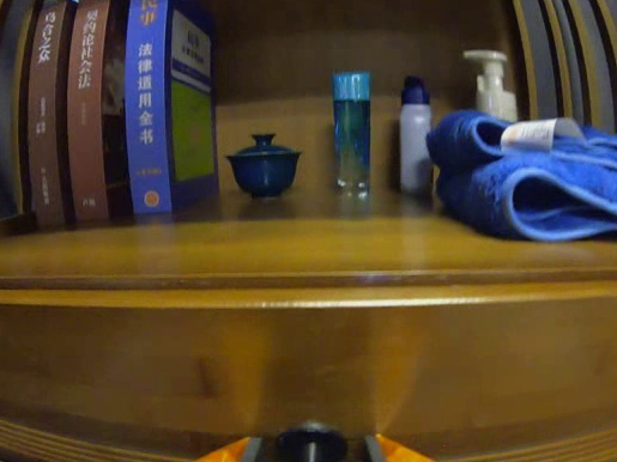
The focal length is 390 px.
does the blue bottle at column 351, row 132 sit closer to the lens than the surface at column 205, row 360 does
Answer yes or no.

No

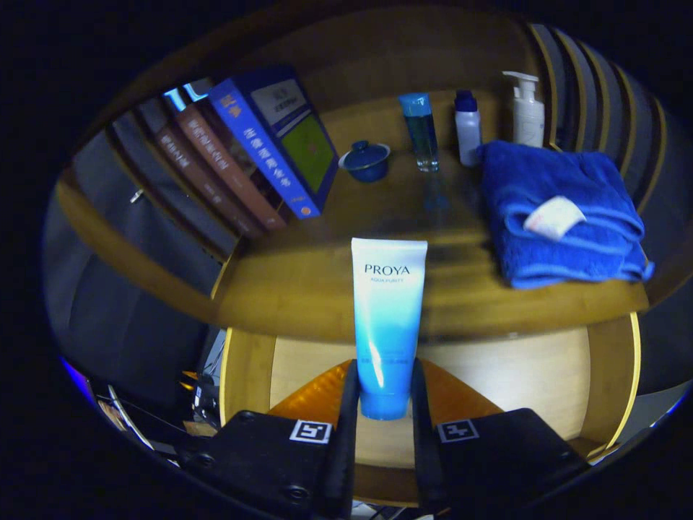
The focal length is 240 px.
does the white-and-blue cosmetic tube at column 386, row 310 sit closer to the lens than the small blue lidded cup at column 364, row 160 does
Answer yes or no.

Yes

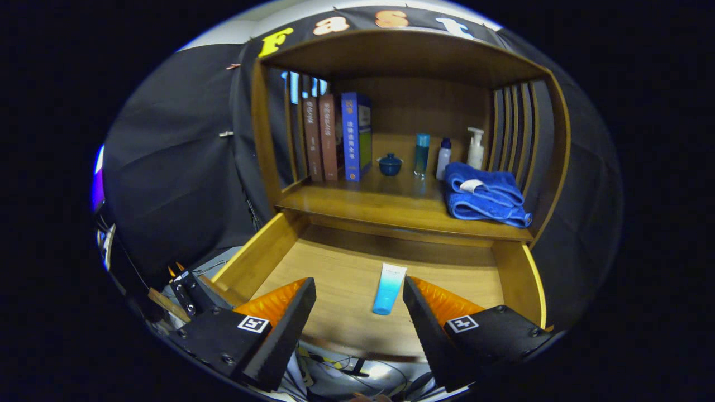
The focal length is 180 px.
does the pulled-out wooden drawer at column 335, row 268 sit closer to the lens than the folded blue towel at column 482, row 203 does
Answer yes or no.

No

